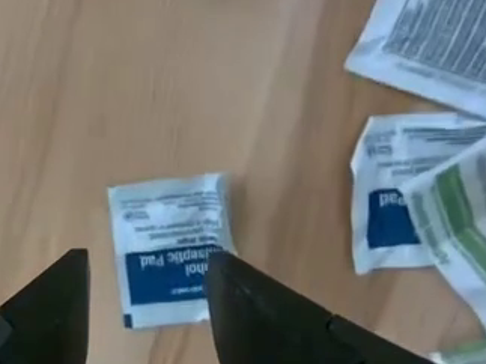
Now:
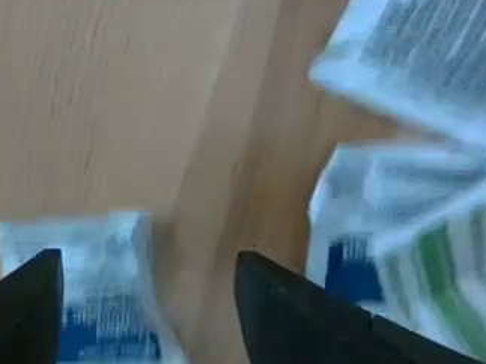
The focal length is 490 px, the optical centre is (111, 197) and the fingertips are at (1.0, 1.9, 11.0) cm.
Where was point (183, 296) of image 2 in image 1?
[254, 241]
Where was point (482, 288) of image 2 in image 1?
out of view
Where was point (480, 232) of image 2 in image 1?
out of view
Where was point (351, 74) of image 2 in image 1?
[377, 64]
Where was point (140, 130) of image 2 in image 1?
[218, 111]
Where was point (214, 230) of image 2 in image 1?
[277, 186]
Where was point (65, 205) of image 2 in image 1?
[162, 170]
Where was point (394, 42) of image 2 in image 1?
[408, 39]
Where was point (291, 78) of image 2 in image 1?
[330, 71]
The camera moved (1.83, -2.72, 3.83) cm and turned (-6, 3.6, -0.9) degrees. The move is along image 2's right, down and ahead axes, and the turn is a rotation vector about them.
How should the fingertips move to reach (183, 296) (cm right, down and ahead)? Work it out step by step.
Match in image 1: (254, 241)
Lens distortion: small
With the camera's turn undone = (254, 241) rotated by (6, -3.6, 0.9) degrees = (220, 191)
Disparity in y = 191 - 296 = -105 px
Pixels from centre = 191 - 197 = -6 px
Depth = (focal length * move down - pixels from centre * move ahead) / disparity = (490 * (-2.72) - (-6) * 3.83) / (-105) = (-1332.8 - (-22.98)) / (-105) = -1309.82 / (-105) = 12.5 cm
Right of the camera = (x - centre x) * depth / focal length = (183 - 111) * 12.5 / 490 = 1.8 cm
Down from the camera = (y - centre y) * depth / focal length = (296 - 197) * 12.5 / 490 = 2.5 cm
Offset = (right, down, depth) - fingertips = (1.8, 2.5, 12.5) - (1.0, 1.9, 11.0) = (0.8, 0.6, 1.5) cm
Between the fingers? maybe
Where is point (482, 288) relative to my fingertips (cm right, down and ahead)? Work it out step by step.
Match in image 1: out of view, so can't triangulate
Depth by eye ≈ 11.5 cm
Right of the camera = (x - centre x) * depth / focal length = (482 - 111) * 11.5 / 490 = 8.7 cm
Down from the camera = (y - centre y) * depth / focal length = (288 - 197) * 11.5 / 490 = 2.1 cm
Offset = (right, down, depth) - fingertips = (8.7, 2.1, 11.5) - (1.0, 1.9, 11.0) = (7.7, 0.2, 0.5) cm
Between the fingers? no
